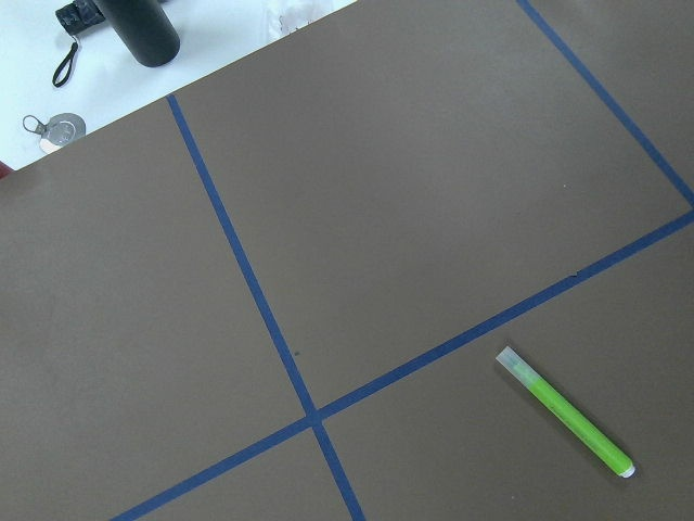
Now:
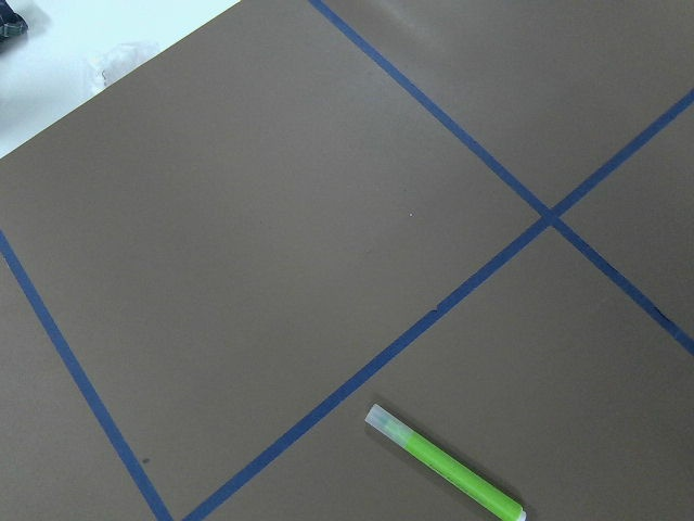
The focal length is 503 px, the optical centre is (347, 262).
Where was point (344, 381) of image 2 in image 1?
[480, 321]
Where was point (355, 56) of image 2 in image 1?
[531, 32]
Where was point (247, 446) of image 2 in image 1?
[386, 359]
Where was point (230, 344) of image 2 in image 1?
[381, 271]
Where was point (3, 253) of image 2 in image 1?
[194, 160]
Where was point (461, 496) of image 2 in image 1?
[574, 441]
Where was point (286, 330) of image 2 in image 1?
[433, 268]
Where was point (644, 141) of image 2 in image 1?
out of view
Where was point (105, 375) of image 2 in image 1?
[270, 276]
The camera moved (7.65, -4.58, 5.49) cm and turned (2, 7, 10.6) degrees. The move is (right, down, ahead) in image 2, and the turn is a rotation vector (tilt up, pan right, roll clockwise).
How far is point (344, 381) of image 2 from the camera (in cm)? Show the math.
Same point in image 1: (480, 321)
Lens distortion: small
Corrected for the turn = (480, 321) rotated by (-2, -7, -10.6) degrees = (427, 318)
Shift in x = 427 − 344 = 83 px
Pixels from centre = 427 − 347 = 80 px
Depth = (focal length × move right − pixels from centre × move ahead) / shift = (503 × 7.65 − 80 × 5.49) / 83 = (3847.95 − 439.2) / 83 = 3408.75 / 83 = 41.1 cm
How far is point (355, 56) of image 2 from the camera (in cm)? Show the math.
Same point in image 1: (531, 32)
Lens distortion: small
Corrected for the turn = (531, 32) rotated by (-2, -7, -10.6) degrees = (421, 37)
Shift in x = 421 − 355 = 66 px
Pixels from centre = 421 − 347 = 74 px
Depth = (focal length × move right − pixels from centre × move ahead) / shift = (503 × 7.65 − 74 × 5.49) / 66 = (3847.95 − 406.26) / 66 = 3441.69 / 66 = 52.1 cm
